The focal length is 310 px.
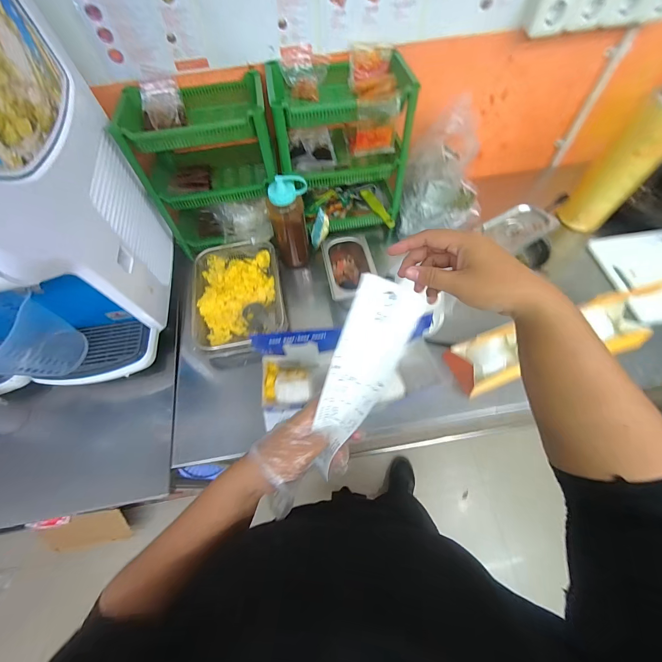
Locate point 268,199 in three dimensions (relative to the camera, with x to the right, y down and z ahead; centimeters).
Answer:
(-13.9, -29.3, 69.4)

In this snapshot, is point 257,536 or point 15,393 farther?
point 15,393

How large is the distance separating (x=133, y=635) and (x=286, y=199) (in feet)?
2.306

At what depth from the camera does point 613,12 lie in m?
0.641

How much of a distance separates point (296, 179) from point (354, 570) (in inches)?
28.25

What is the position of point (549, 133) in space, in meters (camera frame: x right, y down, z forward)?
(0.641, -0.580, 0.916)

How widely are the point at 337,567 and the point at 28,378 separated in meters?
0.722

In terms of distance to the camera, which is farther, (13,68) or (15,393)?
(15,393)

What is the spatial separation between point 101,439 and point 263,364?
642mm

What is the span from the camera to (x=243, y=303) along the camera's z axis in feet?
2.457

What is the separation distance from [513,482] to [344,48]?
1566mm

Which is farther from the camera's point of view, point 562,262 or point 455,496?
point 455,496

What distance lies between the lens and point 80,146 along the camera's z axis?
50.6 centimetres

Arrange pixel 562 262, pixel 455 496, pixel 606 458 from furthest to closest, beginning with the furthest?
1. pixel 455 496
2. pixel 562 262
3. pixel 606 458

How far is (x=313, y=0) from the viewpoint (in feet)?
1.962

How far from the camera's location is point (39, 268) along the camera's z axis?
423 millimetres

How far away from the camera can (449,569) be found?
1.484 feet

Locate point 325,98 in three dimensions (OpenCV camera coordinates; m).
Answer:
(-0.011, -0.520, 0.699)

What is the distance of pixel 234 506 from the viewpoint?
13.75 inches

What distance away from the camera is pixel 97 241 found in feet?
1.725

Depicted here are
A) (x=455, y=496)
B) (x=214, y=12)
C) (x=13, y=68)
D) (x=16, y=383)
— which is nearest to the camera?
(x=13, y=68)

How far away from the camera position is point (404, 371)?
2.255ft

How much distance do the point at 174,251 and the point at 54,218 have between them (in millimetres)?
389
